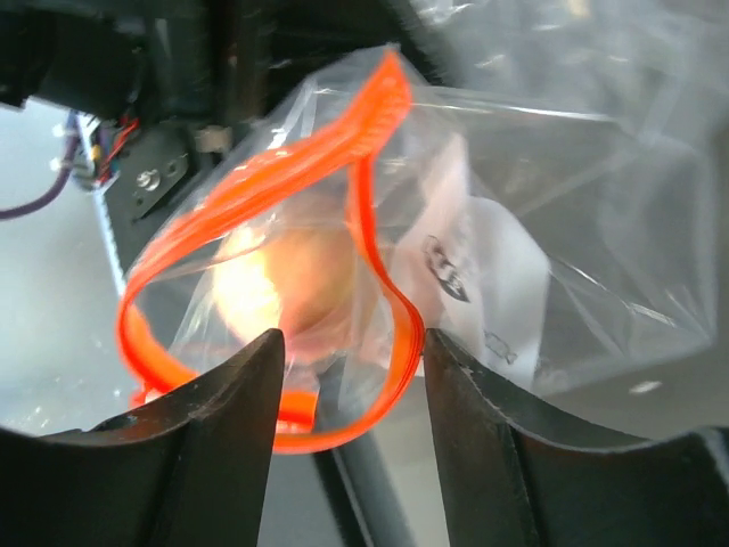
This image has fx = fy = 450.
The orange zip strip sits 0.06 m from the gripper's fingertips.
